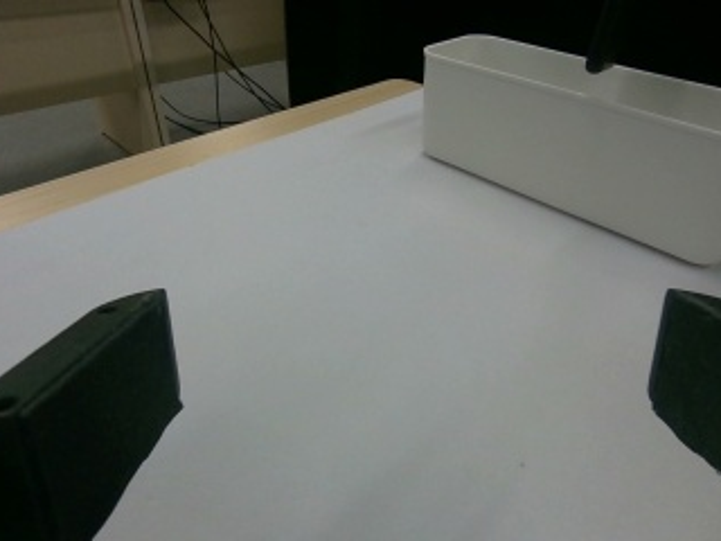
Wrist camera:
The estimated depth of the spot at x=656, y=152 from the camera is 0.316 m.
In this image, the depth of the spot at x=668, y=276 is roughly 0.334 m.
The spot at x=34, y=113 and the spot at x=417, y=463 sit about 2.547 m from each other.
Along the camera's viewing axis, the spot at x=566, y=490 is 0.209 m out.
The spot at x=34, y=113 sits 2.163 m from the camera.
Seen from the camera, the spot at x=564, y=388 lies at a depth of 0.253 m.
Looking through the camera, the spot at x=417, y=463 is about 0.217 m away.
